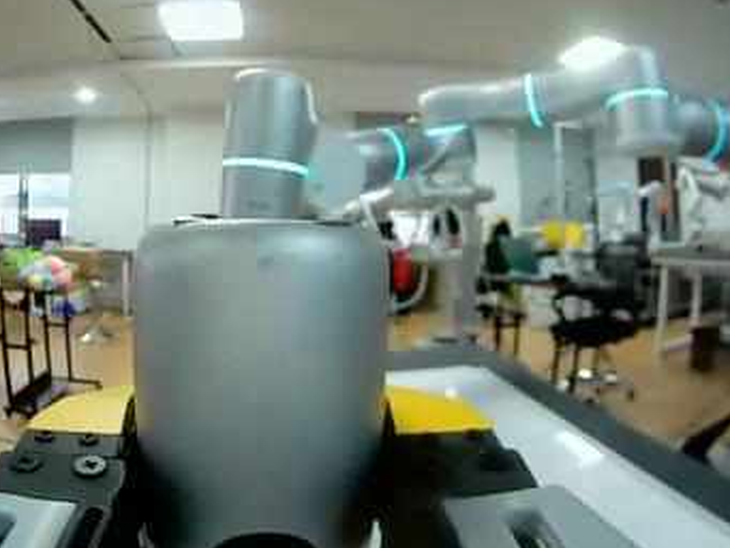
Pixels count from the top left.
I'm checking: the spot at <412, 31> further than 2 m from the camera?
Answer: Yes
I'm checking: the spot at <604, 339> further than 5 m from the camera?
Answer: No
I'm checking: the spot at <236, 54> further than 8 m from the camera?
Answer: No
